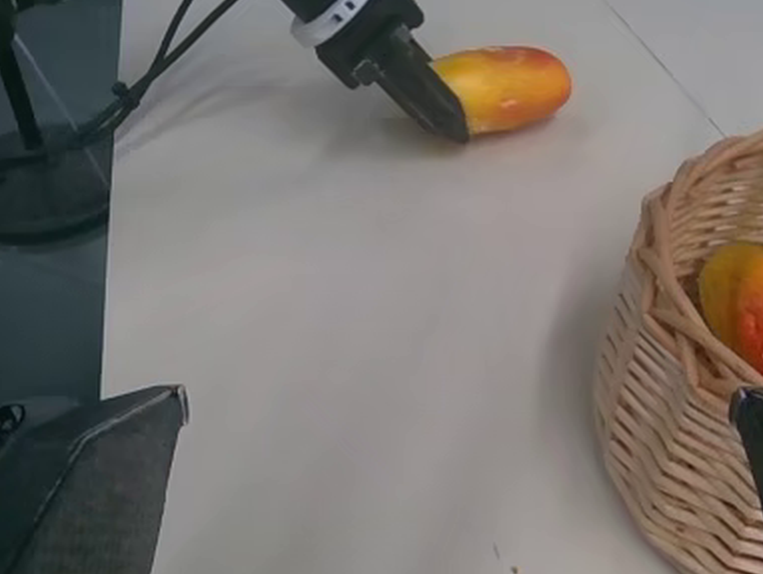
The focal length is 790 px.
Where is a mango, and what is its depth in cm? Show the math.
Location: (508, 87)
Endpoints: (497, 46), (509, 131)
Apparent span = √((509 − 497)² + (131 − 46)²) = 86 px
Real span ≈ 4.9 cm
Distance = focal length × real span / apparent span = 790 × 4.9 / 86 = 45.0 cm
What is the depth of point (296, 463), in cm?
31.2
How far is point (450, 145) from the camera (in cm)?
46.9
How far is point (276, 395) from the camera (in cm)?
33.8
